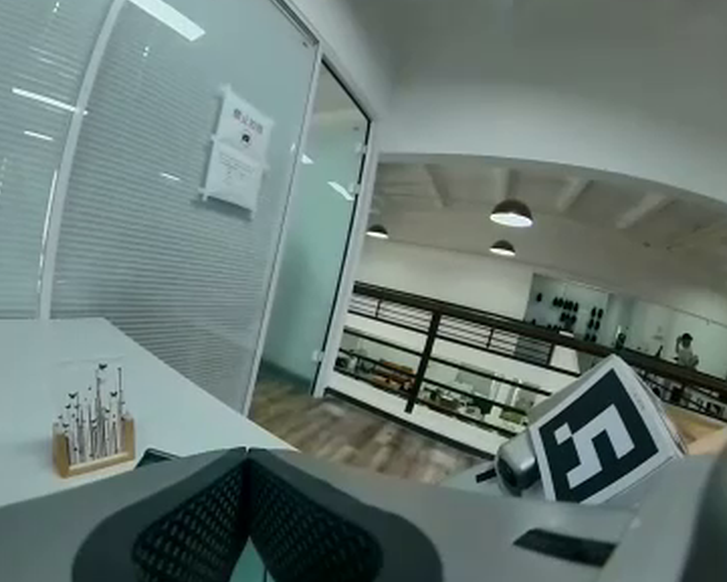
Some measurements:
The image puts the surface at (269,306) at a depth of 1613 millimetres.
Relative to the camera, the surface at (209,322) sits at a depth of 1223 millimetres.
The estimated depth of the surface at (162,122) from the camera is 819 millimetres.
